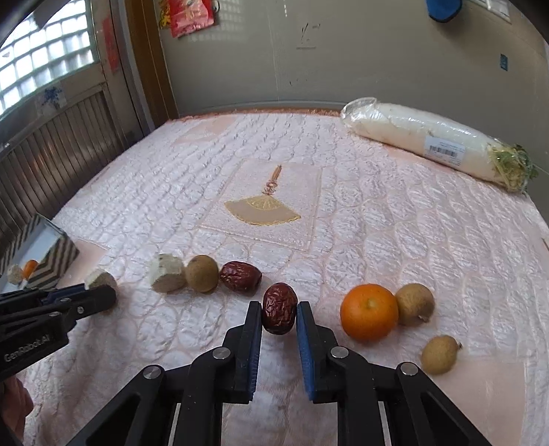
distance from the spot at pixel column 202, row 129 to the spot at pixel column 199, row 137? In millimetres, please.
~48 millimetres.
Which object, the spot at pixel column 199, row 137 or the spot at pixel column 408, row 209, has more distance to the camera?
The spot at pixel column 199, row 137.
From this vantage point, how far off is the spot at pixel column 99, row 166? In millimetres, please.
~506 millimetres.
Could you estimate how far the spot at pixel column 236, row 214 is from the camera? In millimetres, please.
~212 millimetres.
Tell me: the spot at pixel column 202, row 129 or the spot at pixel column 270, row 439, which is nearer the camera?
The spot at pixel column 270, row 439.
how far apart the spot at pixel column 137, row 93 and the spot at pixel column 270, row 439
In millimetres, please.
~841 millimetres.
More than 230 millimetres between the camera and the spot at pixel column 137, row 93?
Yes.
